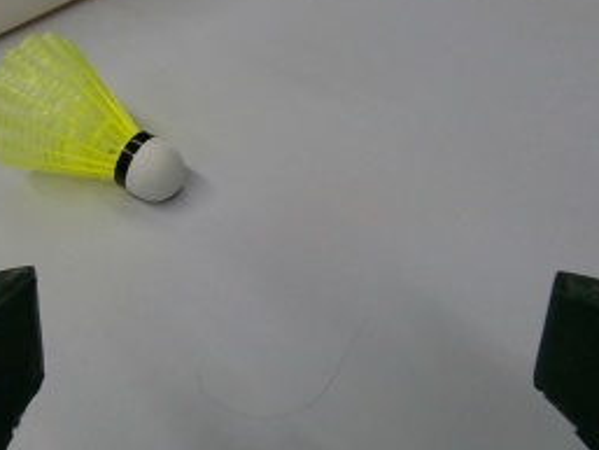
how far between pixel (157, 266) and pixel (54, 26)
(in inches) Close to 9.6 inches.
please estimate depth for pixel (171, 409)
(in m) 0.155 meters or so.
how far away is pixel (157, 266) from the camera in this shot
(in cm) I'd estimate 19.4 centimeters.
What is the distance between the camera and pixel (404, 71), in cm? It's about 27.9 centimeters away.
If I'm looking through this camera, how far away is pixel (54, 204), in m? Estimated at 0.220 meters.
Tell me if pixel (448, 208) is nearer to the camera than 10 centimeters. no
